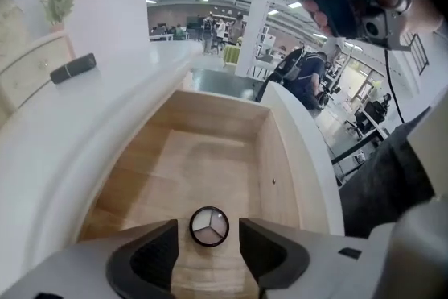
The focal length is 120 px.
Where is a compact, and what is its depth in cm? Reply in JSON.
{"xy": [209, 227], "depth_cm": 14.0}
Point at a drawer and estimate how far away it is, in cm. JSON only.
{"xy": [196, 143], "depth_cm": 23.1}
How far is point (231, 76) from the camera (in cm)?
210.7
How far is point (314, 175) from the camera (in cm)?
8.9
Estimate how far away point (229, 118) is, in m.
0.218
